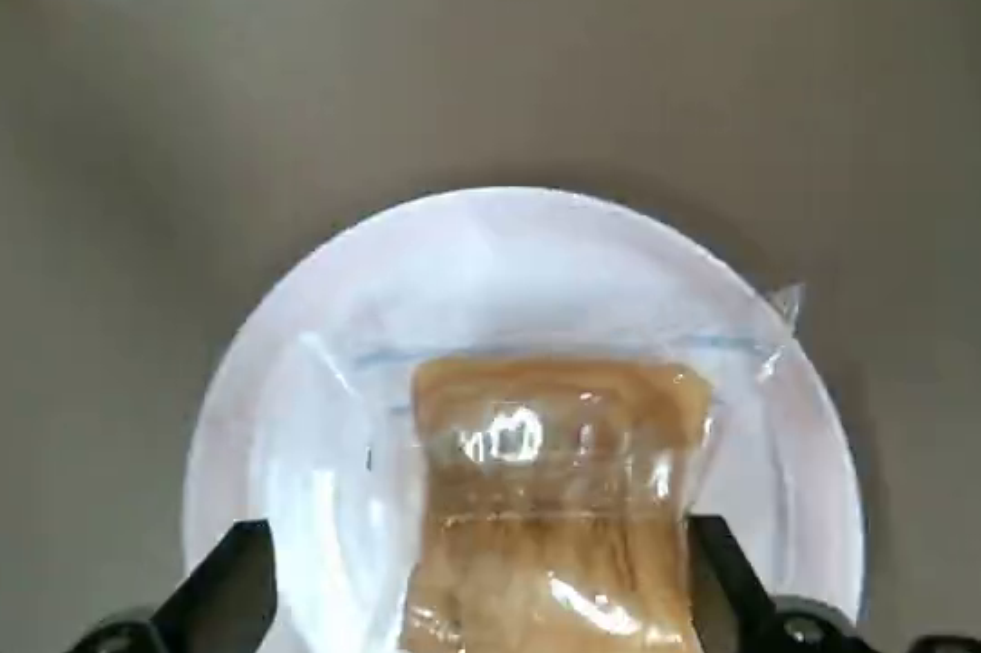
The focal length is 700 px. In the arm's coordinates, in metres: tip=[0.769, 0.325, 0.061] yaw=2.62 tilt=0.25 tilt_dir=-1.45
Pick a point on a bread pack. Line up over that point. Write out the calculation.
Bread pack: pixel (551, 518)
Going straight down, the gripper lands at: (502, 501)
Offset right in the image ~ 0.011 m
Offset up in the image ~ -0.004 m
Image right, in the arm's axes = (cos(yaw), sin(yaw)) = (cos(2.62), sin(2.62)) = (-0.867, 0.498)
Image up, in the arm's axes = (-sin(yaw), cos(yaw)) = (-0.498, -0.867)
Move = offset right * image right + offset up * image up = 0.011 * (-0.867, 0.498) + (-0.004) * (-0.498, -0.867) = (-0.008, 0.009) m
New position = tip + move = (0.769, 0.325) + (-0.008, 0.009) = (0.761, 0.334) m
Distance to move = sqrt((-0.008)**2 + 0.009**2) = 0.012 m
Lined up to begin with (within 0.02 m)? 0.012 < 0.02, so yes
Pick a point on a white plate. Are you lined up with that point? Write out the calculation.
White plate: pixel (288, 362)
Going straight down, the gripper lands at: (502, 501)
Offset right in the image ~ -0.072 m
Offset up in the image ~ 0.033 m
Image right, in the arm's axes = (cos(yaw), sin(yaw)) = (cos(2.62), sin(2.62)) = (-0.867, 0.498)
Image up, in the arm's axes = (-sin(yaw), cos(yaw)) = (-0.498, -0.867)
Move = offset right * image right + offset up * image up = -0.072 * (-0.867, 0.498) + 0.033 * (-0.498, -0.867) = (0.046, -0.064) m
New position = tip + move = (0.769, 0.325) + (0.046, -0.064) = (0.815, 0.261) m
Distance to move = sqrt(0.046**2 + (-0.064)**2) = 0.079 m
Lined up (within 0.02 m)? 0.079 >= 0.02, so no
